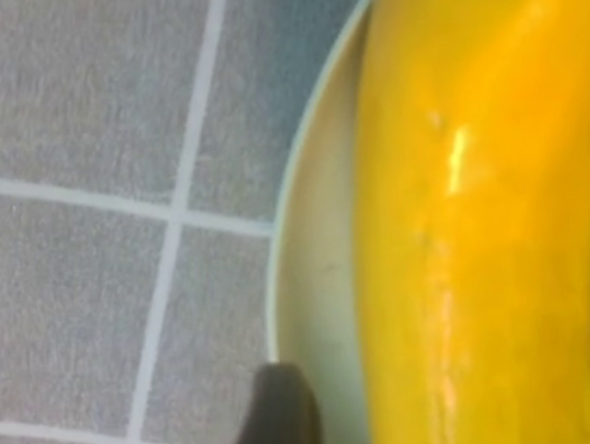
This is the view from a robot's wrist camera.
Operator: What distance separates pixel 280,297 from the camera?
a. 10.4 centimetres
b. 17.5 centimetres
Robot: b
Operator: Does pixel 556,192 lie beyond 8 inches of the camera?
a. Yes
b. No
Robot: b
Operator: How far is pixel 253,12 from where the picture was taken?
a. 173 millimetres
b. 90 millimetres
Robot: a
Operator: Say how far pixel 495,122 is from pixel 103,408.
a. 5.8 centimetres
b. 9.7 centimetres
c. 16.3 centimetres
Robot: b
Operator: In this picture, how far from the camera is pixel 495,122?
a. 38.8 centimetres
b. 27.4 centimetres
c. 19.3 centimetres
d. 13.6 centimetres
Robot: d
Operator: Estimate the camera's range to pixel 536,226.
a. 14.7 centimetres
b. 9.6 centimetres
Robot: a
